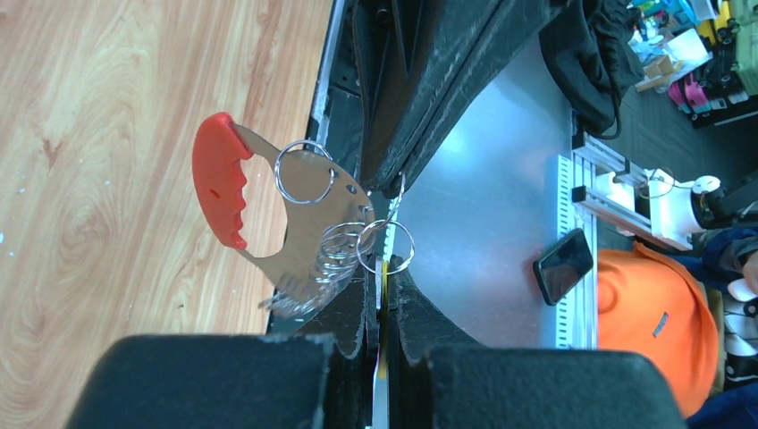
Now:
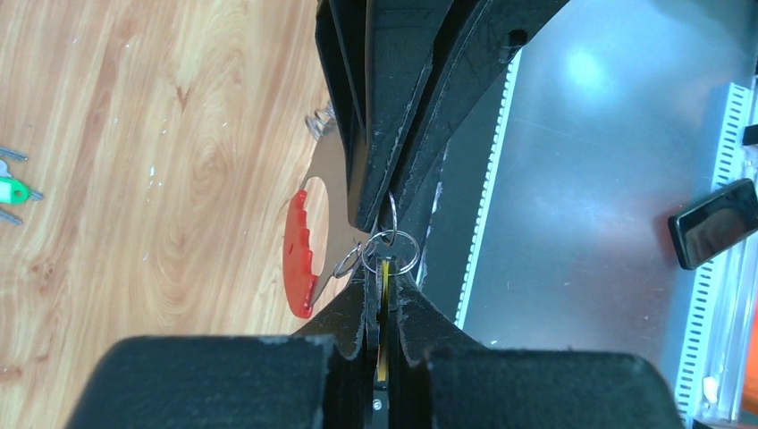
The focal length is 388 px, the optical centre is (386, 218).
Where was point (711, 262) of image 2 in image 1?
[565, 297]
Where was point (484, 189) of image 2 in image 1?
[385, 245]
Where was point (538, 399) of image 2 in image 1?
on the gripper
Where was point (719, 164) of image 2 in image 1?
[559, 217]
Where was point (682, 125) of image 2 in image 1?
[532, 186]
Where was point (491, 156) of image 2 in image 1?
[389, 214]
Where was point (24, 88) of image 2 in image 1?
out of view
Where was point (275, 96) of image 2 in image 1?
[170, 154]
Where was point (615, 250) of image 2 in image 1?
[497, 294]
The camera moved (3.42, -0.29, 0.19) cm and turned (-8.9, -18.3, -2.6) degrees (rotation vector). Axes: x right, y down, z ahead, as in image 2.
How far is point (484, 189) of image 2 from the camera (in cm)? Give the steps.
Match in image 1: (385, 245)
Lens distortion: small
With the camera's turn undone = (385, 245) rotated by (8.9, 18.3, 2.6) degrees = (514, 187)
Shift in x = 514 − 484 = 30 px
Pixels from centre = 514 − 386 = 128 px
Depth = (focal length × move right − pixels from centre × move ahead) / shift = (388 × 3.42 − 128 × 0.19) / 30 = (1326.96 − 24.32) / 30 = 1302.64 / 30 = 43.4 cm
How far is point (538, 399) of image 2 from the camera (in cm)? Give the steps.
Match in image 1: it moves with the camera, so can't triangulate
Depth by eye ≈ 3.2 cm
